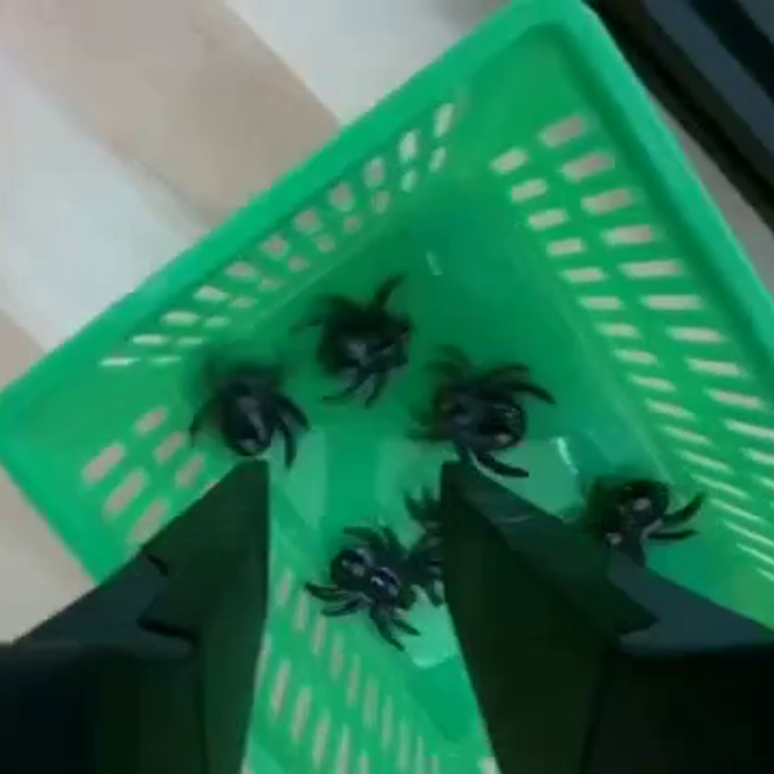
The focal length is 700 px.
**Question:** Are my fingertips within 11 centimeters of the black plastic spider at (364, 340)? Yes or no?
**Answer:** Yes.

